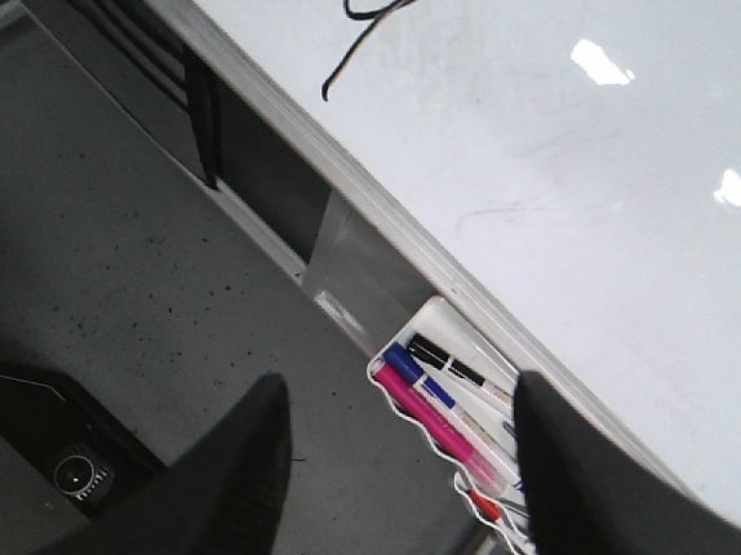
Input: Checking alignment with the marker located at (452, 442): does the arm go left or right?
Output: In this image, the marker located at (452, 442) sits on the gripper's right.
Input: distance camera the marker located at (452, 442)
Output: The image puts the marker located at (452, 442) at a depth of 46.4 centimeters.
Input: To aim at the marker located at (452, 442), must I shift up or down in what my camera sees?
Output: From the wrist cam's viewpoint, getting the tool on the marker located at (452, 442) means going down.
